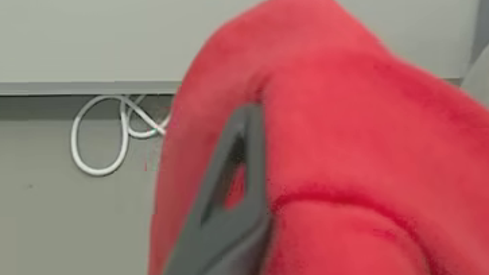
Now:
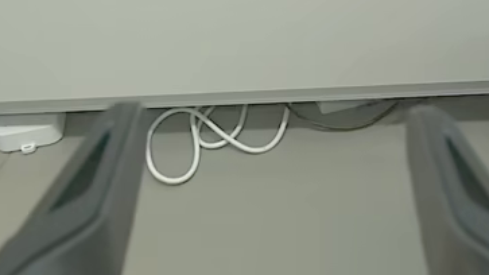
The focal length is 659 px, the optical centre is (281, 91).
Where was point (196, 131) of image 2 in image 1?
[125, 119]
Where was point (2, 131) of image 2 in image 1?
out of view
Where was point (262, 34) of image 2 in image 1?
[192, 23]
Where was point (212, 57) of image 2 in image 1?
[140, 44]
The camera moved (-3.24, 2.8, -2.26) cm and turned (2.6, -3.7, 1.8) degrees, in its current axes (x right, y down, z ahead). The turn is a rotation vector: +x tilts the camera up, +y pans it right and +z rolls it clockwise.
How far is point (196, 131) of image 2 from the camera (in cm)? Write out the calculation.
Match in image 1: (125, 119)
Lens distortion: small
Corrected for the turn = (125, 119) rotated by (-2.6, 3.7, -1.8) degrees = (170, 153)
Parallax in x = 170 - 196 = -26 px
Pixels from centre = 170 - 281 = -111 px
Depth = (focal length * move right - pixels from centre * move ahead) / parallax = (659 * (-3.24) - (-111) * (-2.26)) / (-26) = (-2135.16 - 250.86) / (-26) = -2386.02 / (-26) = 91.8 cm
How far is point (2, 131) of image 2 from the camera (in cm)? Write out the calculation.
Match in image 1: out of view, so can't triangulate
Estimated depth ≈ 93.5 cm
